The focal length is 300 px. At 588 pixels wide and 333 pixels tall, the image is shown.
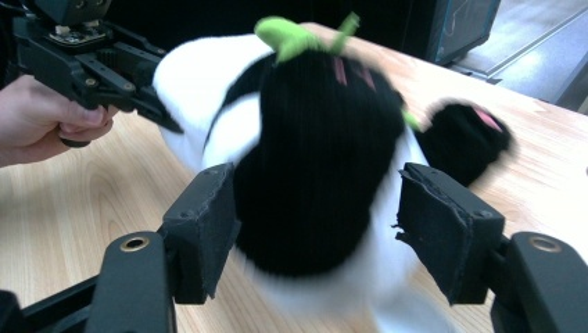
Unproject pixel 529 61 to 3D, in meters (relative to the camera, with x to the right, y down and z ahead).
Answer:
(1.271, -0.563, 1.612)

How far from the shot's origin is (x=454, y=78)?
41.8cm

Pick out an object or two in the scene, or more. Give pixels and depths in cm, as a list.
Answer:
- panda (319, 139): 11.7 cm

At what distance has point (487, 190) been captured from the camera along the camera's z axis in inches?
10.91

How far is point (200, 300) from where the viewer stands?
2.82 inches

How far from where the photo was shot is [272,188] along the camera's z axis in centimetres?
12.7

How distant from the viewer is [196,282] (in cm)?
7.0

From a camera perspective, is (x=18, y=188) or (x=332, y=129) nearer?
(x=332, y=129)

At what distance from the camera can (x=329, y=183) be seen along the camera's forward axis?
0.12 m

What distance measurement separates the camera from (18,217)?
1.047 feet

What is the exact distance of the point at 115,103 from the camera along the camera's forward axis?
20.9 centimetres

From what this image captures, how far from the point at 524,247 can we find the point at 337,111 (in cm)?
7.5

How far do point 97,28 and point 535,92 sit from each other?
69.85 inches

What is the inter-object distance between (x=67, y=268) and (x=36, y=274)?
1.06 inches

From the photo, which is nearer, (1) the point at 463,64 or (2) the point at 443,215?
(2) the point at 443,215

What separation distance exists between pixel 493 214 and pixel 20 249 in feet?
1.26

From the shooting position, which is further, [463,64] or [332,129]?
[463,64]

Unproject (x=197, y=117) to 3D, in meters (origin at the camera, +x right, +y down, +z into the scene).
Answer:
(-0.054, -0.028, 0.170)
